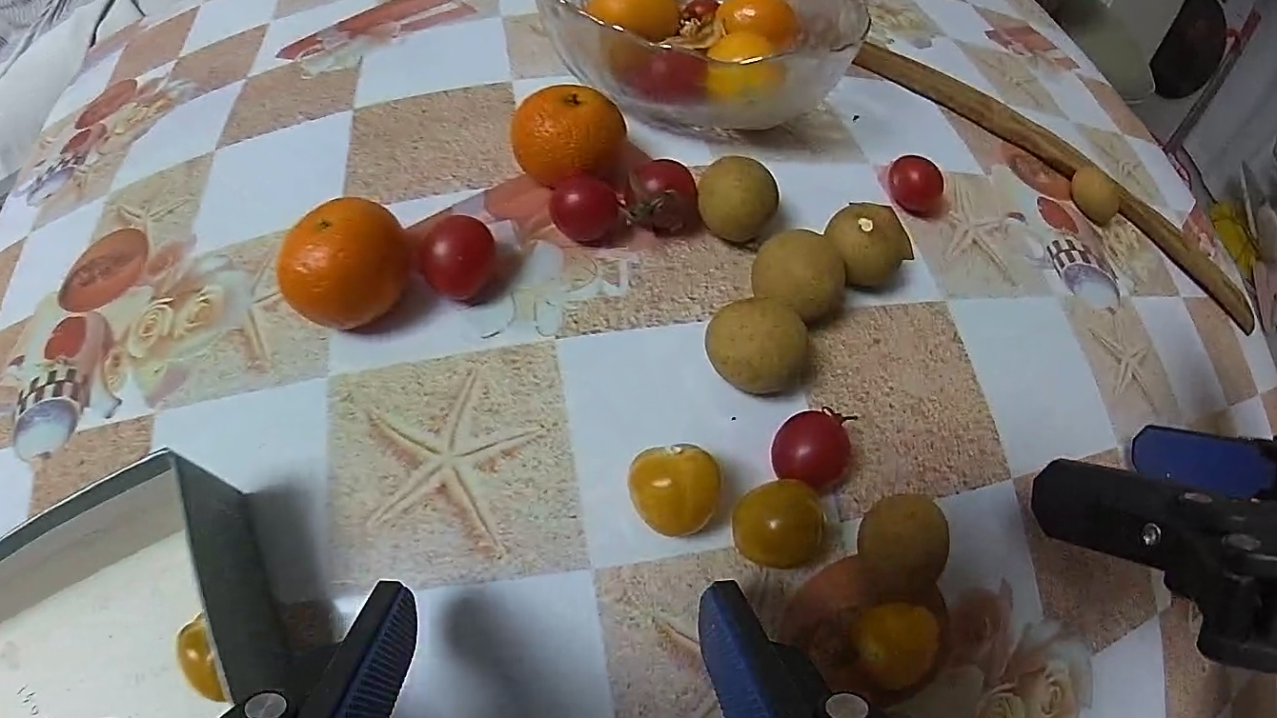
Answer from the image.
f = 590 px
[request] How far should the jaws open to grab the yellow cherry tomato located at (675, 483)? Answer in inches.
[reply] It measures about 0.8 inches.
[request] How far off is the yellow cherry tomato located at (675, 483) from whoever took this picture? Answer in inches.
[reply] Roughly 5.1 inches.
[request] dist the orange fruit located at (341, 264) to the yellow cherry tomato located at (675, 483)? Answer in inches.
[reply] Straight line: 3.9 inches.
